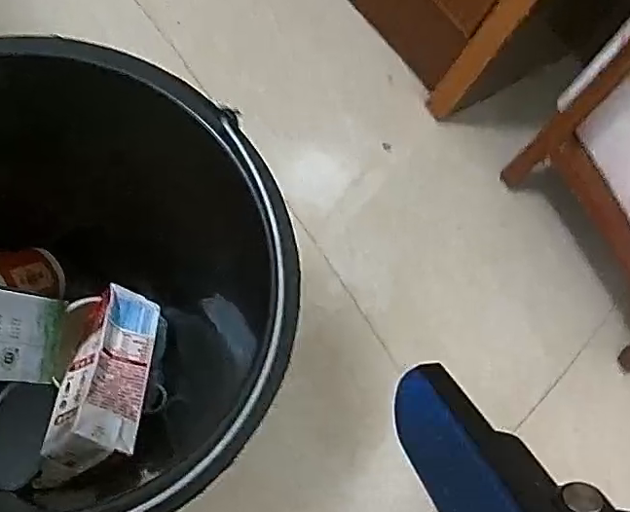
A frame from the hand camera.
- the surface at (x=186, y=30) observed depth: 62 centimetres
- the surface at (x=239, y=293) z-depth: 30 centimetres
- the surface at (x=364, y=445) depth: 50 centimetres
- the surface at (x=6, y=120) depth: 29 centimetres
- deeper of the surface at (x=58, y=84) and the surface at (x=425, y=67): the surface at (x=425, y=67)
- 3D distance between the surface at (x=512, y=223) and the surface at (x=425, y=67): 21 centimetres
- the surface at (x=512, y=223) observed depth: 69 centimetres
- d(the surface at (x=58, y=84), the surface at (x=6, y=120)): 4 centimetres
